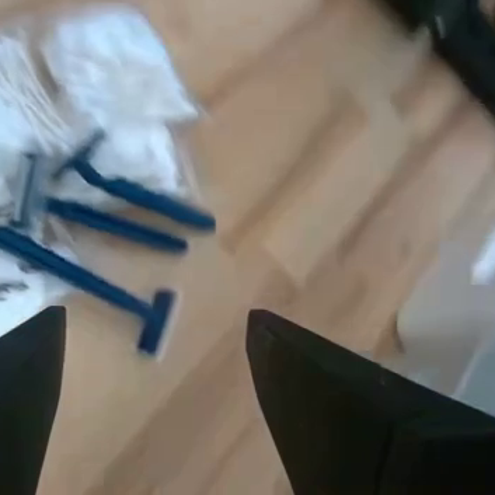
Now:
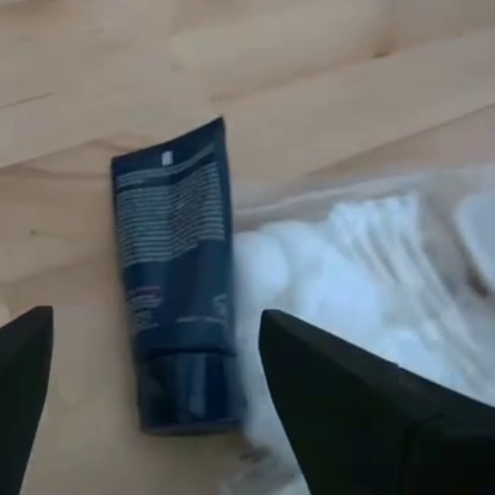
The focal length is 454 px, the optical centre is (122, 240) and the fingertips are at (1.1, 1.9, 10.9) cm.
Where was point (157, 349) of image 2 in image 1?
out of view
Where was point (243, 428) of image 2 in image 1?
out of view
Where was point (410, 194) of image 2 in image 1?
[18, 31]
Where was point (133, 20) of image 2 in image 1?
out of view
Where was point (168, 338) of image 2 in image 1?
out of view
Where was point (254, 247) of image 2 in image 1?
out of view
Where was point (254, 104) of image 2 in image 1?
out of view
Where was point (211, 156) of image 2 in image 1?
out of view
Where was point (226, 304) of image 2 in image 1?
out of view
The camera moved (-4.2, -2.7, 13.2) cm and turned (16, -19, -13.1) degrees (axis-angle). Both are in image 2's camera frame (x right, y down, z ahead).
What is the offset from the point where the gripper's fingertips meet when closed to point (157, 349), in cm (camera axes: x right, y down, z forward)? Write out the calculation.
Same point in image 1: out of view, so can't triangulate
Depth ≈ 11.8 cm
Right of the camera = (x - centre x) · depth / focal length = (157 - 122) · 11.8 / 454 = 0.9 cm
Down from the camera = (y - centre y) · depth / focal length = (349 - 240) · 11.8 / 454 = 2.8 cm
Offset = (right, down, depth) - fingertips = (0.9, 2.8, 11.8) - (1.1, 1.9, 10.9) = (-0.2, 0.9, 0.9) cm
Would closing now pinch that exact spot? maybe
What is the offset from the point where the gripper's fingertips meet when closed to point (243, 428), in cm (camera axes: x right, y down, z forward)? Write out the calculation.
Same point in image 1: out of view, so can't triangulate
Depth ≈ 11.7 cm
Right of the camera = (x - centre x) · depth / focal length = (243 - 122) · 11.7 / 454 = 3.1 cm
Down from the camera = (y - centre y) · depth / focal length = (428 - 240) · 11.7 / 454 = 4.8 cm
Offset = (right, down, depth) - fingertips = (3.1, 4.8, 11.7) - (1.1, 1.9, 10.9) = (2.0, 2.9, 0.8) cm
Would closing now pinch that exact spot? no
